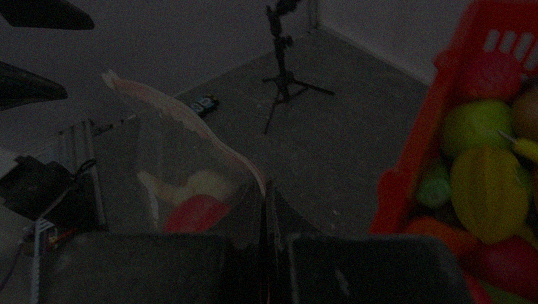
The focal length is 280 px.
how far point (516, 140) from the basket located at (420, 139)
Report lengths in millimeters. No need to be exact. 152 millimetres
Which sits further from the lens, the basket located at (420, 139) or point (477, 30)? Point (477, 30)
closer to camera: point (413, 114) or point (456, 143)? Point (456, 143)
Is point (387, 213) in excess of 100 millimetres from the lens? Yes
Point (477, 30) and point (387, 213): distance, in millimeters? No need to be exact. 307 millimetres
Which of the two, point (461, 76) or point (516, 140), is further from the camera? Point (461, 76)
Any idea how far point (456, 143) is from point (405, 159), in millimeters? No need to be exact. 160 millimetres
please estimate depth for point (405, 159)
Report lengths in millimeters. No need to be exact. 210 millimetres
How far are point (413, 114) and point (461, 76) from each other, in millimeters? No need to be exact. 219 millimetres
